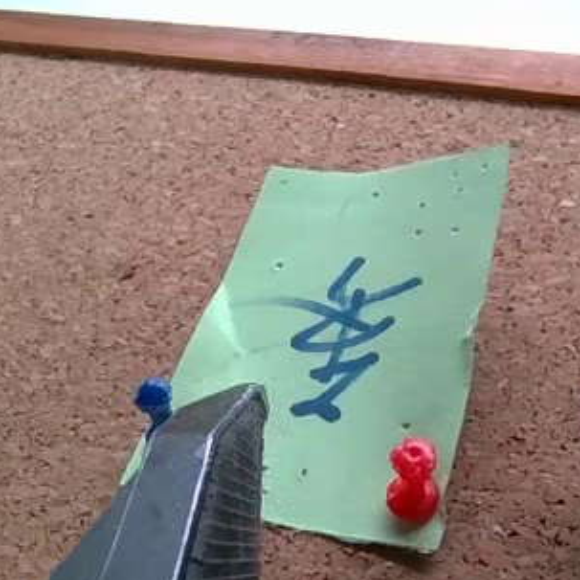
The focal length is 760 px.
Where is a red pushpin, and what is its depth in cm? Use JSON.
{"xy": [414, 479], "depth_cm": 10.5}
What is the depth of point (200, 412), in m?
0.090
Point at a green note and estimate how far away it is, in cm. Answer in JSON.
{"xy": [356, 347], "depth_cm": 12.8}
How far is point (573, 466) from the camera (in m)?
0.110
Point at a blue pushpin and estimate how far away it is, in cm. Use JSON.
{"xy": [154, 395], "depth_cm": 11.3}
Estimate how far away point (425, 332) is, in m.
0.128
